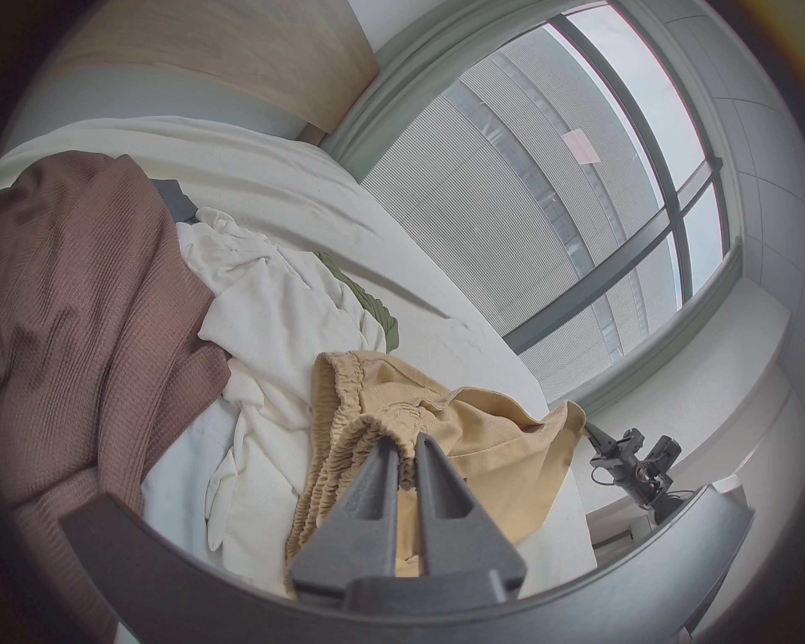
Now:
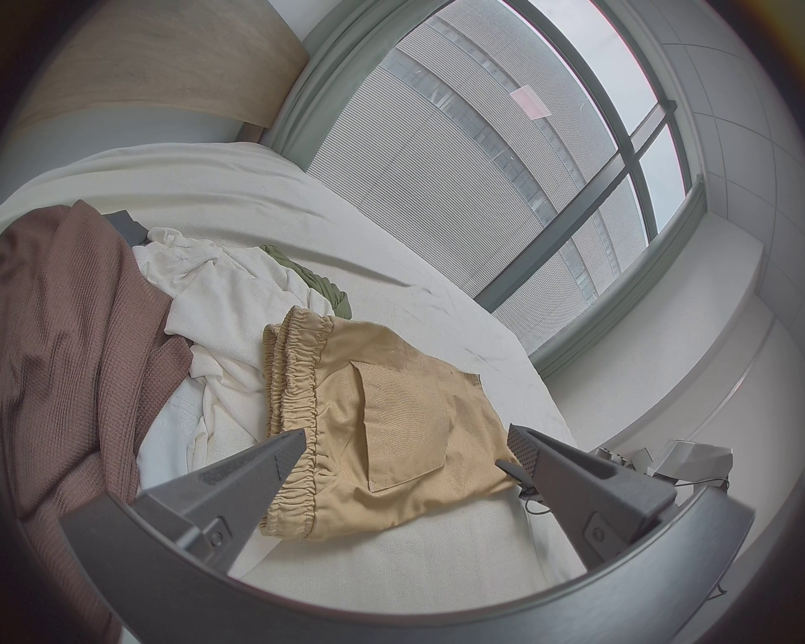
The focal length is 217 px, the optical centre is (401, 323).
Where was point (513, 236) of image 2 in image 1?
[552, 281]
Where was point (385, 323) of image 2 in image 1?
[425, 355]
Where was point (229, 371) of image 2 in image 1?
[270, 399]
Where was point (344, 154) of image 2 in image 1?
[399, 173]
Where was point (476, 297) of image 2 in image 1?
[504, 337]
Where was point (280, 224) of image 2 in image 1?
[334, 233]
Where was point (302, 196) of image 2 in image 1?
[356, 207]
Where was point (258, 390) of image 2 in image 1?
[303, 428]
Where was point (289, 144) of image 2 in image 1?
[348, 153]
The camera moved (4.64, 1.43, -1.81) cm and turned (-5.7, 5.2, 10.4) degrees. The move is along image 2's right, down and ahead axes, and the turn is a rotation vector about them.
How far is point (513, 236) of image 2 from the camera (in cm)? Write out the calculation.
Same point in image 1: (552, 281)
Lens distortion: too large to triangulate
Estimated depth ≈ 123.0 cm
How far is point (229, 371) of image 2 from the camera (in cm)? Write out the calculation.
Same point in image 1: (270, 399)
Lens distortion: too large to triangulate
Estimated depth ≈ 13.3 cm
